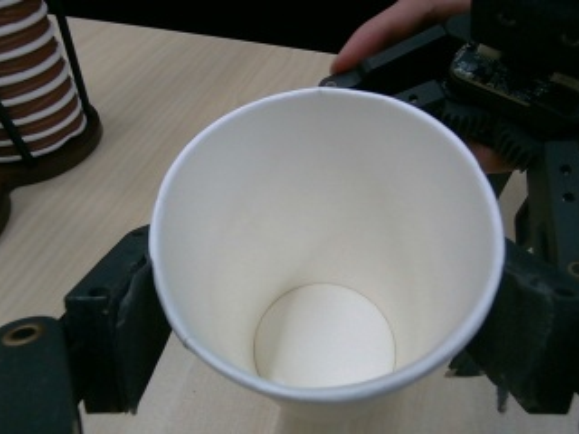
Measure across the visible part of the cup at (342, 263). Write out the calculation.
Physical span: about 6.4 cm
Edge pixels: (208, 129), (442, 363)
Span in the image = sqrt((442 - 208)^2 + (363 - 129)^2) = 331 px
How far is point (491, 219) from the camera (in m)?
0.07
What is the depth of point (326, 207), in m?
0.11
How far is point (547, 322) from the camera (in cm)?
6.1
